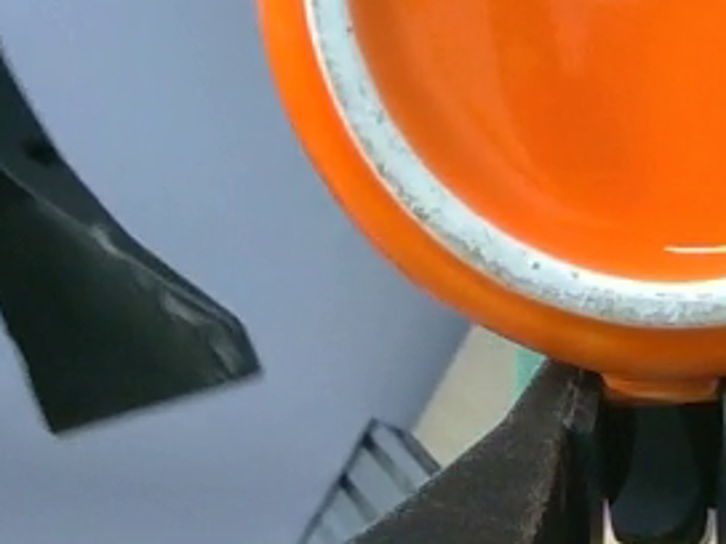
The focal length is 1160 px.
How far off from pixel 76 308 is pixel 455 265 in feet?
0.576

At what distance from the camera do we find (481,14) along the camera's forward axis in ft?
0.376

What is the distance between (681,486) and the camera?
0.422ft

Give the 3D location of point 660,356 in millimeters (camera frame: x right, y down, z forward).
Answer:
(29, 8, 110)

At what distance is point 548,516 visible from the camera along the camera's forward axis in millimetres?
87

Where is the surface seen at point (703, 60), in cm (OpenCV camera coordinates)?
(3.3, -2.1, 10.9)

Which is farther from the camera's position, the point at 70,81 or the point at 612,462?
the point at 70,81

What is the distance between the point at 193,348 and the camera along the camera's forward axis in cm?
25.5

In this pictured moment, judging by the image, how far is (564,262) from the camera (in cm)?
10.9

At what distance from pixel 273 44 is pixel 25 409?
0.615 meters

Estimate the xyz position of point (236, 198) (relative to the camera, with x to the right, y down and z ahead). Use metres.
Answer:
(-0.067, -0.042, 0.704)

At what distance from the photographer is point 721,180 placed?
0.359ft

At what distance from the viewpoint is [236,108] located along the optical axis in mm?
687

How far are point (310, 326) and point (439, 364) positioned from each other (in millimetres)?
92

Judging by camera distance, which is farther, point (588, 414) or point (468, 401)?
point (468, 401)

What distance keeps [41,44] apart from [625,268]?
1.899 feet

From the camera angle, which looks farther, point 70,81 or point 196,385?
point 70,81

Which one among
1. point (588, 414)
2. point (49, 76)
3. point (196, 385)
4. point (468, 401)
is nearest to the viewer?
point (588, 414)

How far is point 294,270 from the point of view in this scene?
729 mm

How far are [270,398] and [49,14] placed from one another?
0.836ft

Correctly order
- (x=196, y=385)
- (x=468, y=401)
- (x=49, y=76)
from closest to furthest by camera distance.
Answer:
(x=196, y=385), (x=49, y=76), (x=468, y=401)

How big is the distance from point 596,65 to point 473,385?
0.605m

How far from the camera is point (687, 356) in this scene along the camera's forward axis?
0.110 m
